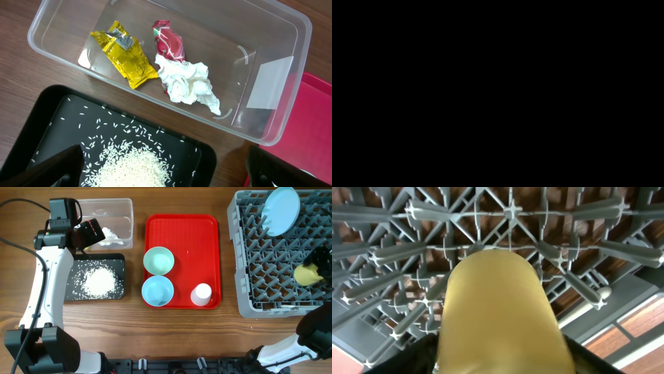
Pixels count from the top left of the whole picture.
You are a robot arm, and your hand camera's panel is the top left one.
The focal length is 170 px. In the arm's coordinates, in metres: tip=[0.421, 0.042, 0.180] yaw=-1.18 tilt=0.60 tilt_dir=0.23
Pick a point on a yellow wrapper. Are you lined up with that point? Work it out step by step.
Yellow wrapper: at (124, 54)
Where the gripper would land if it went straight down: (152, 129)
Gap right in the image ≈ -0.045 m
Gap up in the image ≈ 0.108 m
Image right, in the arm's axes = (cos(yaw), sin(yaw)) = (cos(-1.18), sin(-1.18)) = (0.381, -0.925)
Image up, in the arm's axes = (-sin(yaw), cos(yaw)) = (0.925, 0.381)
Move = gap right × image right + gap up × image up = -0.045 × (0.381, -0.925) + 0.108 × (0.925, 0.381) = (0.083, 0.083) m
Goal = tip + move = (0.421, 0.042) + (0.083, 0.083) = (0.504, 0.125) m
Length of the move = √(0.083² + 0.083²) = 0.117 m
Lined up (within 0.02 m)? 0.117 ≥ 0.02, so no
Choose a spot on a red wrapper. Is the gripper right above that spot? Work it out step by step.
Red wrapper: at (167, 39)
Where the gripper would land if it went straight down: (152, 129)
Gap right in the image ≈ 0.018 m
Gap up in the image ≈ 0.139 m
Image right, in the arm's axes = (cos(yaw), sin(yaw)) = (cos(-1.18), sin(-1.18)) = (0.381, -0.925)
Image up, in the arm's axes = (-sin(yaw), cos(yaw)) = (0.925, 0.381)
Move = gap right × image right + gap up × image up = 0.018 × (0.381, -0.925) + 0.139 × (0.925, 0.381) = (0.135, 0.036) m
Goal = tip + move = (0.421, 0.042) + (0.135, 0.036) = (0.556, 0.078) m
Length of the move = √(0.135² + 0.036²) = 0.140 m
Lined up (within 0.02 m)? 0.140 ≥ 0.02, so no
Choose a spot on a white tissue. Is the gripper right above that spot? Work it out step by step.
White tissue: at (186, 83)
Where the gripper would land if it went straight down: (152, 129)
Gap right in the image ≈ 0.046 m
Gap up in the image ≈ 0.069 m
Image right, in the arm's axes = (cos(yaw), sin(yaw)) = (cos(-1.18), sin(-1.18)) = (0.381, -0.925)
Image up, in the arm's axes = (-sin(yaw), cos(yaw)) = (0.925, 0.381)
Move = gap right × image right + gap up × image up = 0.046 × (0.381, -0.925) + 0.069 × (0.925, 0.381) = (0.081, -0.016) m
Goal = tip + move = (0.421, 0.042) + (0.081, -0.016) = (0.502, 0.026) m
Length of the move = √(0.081² + (-0.016)²) = 0.083 m
Lined up (within 0.02 m)? 0.083 ≥ 0.02, so no
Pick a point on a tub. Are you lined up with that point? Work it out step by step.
Tub: at (290, 67)
Where the gripper would land if it went straight down: (152, 129)
Gap right in the image ≈ 0.182 m
Gap up in the image ≈ 0.088 m
Image right, in the arm's axes = (cos(yaw), sin(yaw)) = (cos(-1.18), sin(-1.18)) = (0.381, -0.925)
Image up, in the arm's axes = (-sin(yaw), cos(yaw)) = (0.925, 0.381)
Move = gap right × image right + gap up × image up = 0.182 × (0.381, -0.925) + 0.088 × (0.925, 0.381) = (0.151, -0.135) m
Goal = tip + move = (0.421, 0.042) + (0.151, -0.135) = (0.572, -0.093) m
Length of the move = √(0.151² + (-0.135)²) = 0.203 m
Lined up (within 0.02 m)? 0.203 ≥ 0.02, so no
